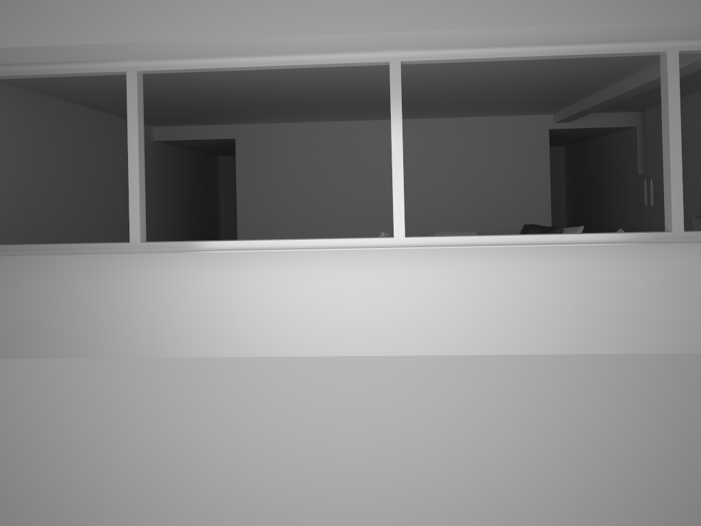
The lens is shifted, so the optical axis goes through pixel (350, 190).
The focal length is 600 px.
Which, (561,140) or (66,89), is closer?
(66,89)

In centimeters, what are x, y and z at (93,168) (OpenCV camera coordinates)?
(-346, -29, 811)

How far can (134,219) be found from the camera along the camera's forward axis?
4456 millimetres

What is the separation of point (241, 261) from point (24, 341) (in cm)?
188

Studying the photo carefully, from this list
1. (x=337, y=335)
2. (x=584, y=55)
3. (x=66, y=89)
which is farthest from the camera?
(x=66, y=89)

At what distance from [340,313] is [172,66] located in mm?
2252

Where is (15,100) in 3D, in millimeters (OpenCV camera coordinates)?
(-3574, -963, 6429)

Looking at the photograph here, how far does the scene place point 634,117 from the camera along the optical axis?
386 inches

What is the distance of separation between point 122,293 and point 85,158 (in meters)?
3.74

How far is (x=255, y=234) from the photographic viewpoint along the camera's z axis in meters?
10.1

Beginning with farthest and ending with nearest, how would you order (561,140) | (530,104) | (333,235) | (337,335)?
(561,140) → (333,235) → (530,104) → (337,335)

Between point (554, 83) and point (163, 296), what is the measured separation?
4.97 m

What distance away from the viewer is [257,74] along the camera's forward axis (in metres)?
6.16

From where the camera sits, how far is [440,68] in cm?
607

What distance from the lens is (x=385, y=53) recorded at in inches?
171

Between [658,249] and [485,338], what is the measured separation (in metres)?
1.46

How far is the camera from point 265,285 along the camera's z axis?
15.5ft

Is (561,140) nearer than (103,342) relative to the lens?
No

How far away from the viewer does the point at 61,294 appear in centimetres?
481

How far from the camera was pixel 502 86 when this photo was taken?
7.17 meters

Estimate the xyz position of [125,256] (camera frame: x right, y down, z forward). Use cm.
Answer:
(-178, 52, 478)

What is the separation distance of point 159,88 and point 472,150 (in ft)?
17.2

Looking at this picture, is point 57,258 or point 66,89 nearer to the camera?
point 57,258
